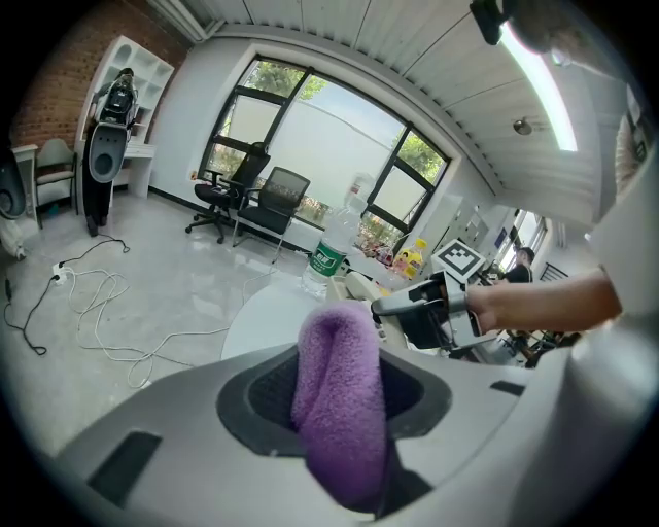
Input: Find the distance between point (276,294) and the camera.
Output: approximately 0.295 metres
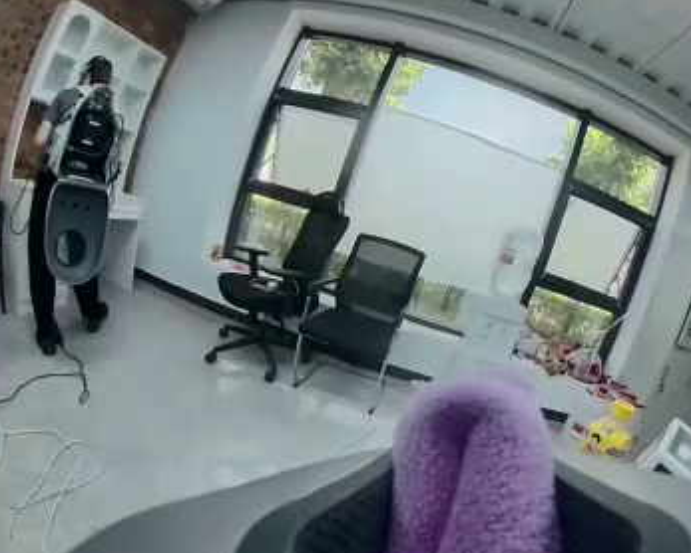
Input: Find the distance between point (291,426) and the camera.
Output: approximately 1.449 metres
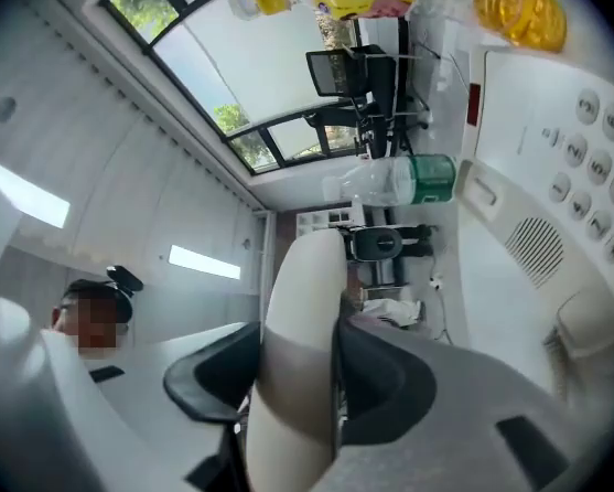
Input: Find the distance between point (197,113) and the camera.
Output: approximately 1.634 metres
